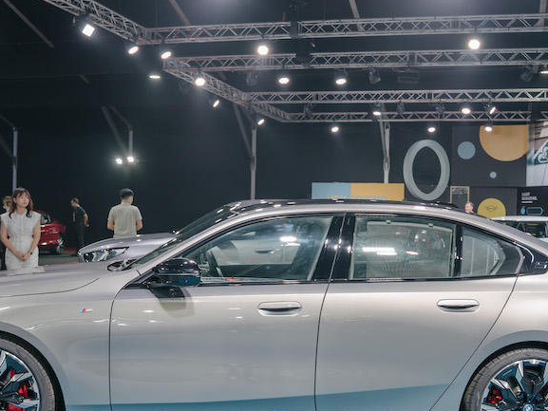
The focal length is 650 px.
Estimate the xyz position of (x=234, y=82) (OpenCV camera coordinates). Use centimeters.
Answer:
(-111, -345, 1828)

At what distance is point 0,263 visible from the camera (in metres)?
15.2

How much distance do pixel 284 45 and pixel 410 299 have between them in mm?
11182

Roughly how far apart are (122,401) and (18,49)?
13518 mm

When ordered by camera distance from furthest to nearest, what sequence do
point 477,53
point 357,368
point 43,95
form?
point 43,95, point 477,53, point 357,368

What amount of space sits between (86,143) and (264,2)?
446 inches

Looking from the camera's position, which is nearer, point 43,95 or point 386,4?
point 386,4

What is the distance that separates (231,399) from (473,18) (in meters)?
10.6

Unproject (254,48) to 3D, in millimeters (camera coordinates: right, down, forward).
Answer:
(-413, -3278, 13693)

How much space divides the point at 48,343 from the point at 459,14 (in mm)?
10611

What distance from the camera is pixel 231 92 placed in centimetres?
1854

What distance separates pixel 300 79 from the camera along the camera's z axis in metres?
16.0

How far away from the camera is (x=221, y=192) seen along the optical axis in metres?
22.2

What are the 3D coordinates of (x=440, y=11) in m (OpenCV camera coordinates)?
(3.02, -3.51, 11.82)

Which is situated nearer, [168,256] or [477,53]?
[168,256]

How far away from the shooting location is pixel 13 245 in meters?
6.85

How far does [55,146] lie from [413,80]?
12.6 m

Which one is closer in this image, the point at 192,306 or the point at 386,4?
the point at 192,306

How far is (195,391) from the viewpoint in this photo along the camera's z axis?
10.5ft

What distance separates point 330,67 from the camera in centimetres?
1472

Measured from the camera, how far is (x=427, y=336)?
3.18 meters

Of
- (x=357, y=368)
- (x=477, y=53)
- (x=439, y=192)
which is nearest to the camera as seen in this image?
(x=357, y=368)

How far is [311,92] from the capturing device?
710 inches
